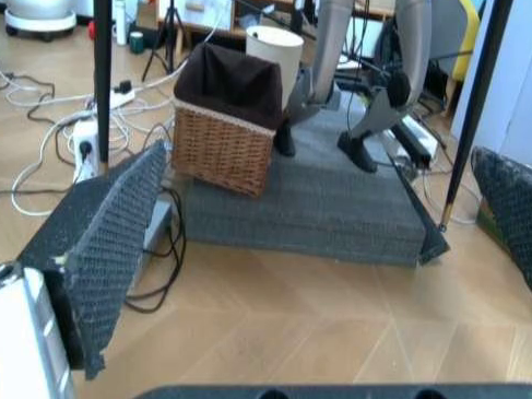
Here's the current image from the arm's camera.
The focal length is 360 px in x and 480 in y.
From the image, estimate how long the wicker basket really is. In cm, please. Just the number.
28.5
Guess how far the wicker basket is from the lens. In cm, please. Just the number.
107.1
